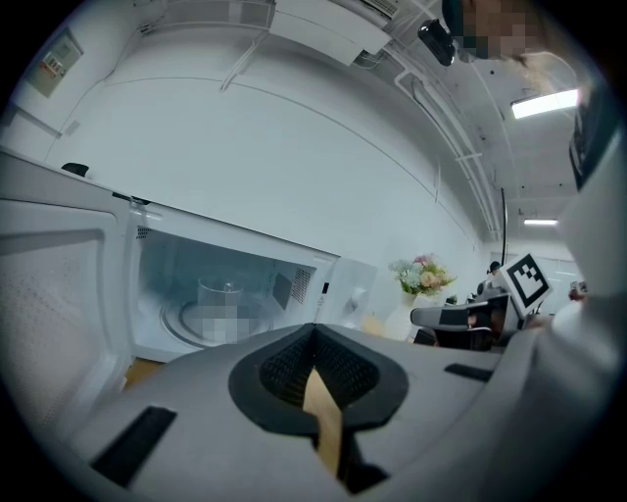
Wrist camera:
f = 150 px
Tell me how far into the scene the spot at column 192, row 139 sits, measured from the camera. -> Maybe 69.9 cm.
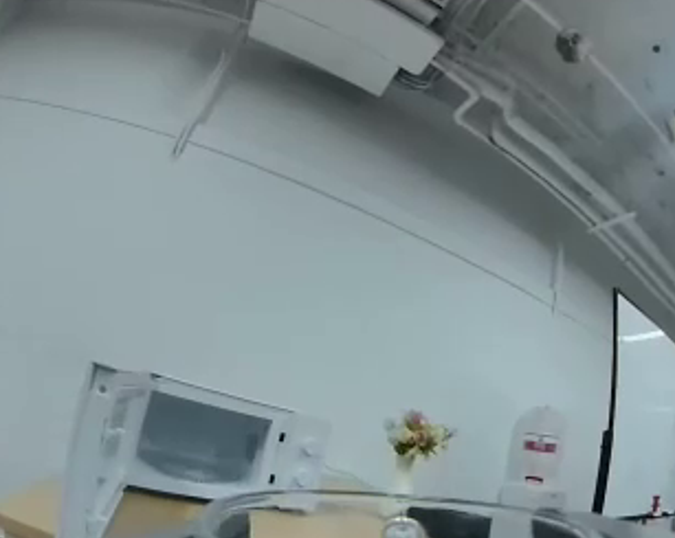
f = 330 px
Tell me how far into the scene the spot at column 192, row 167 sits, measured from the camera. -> Maybe 176.2 cm.
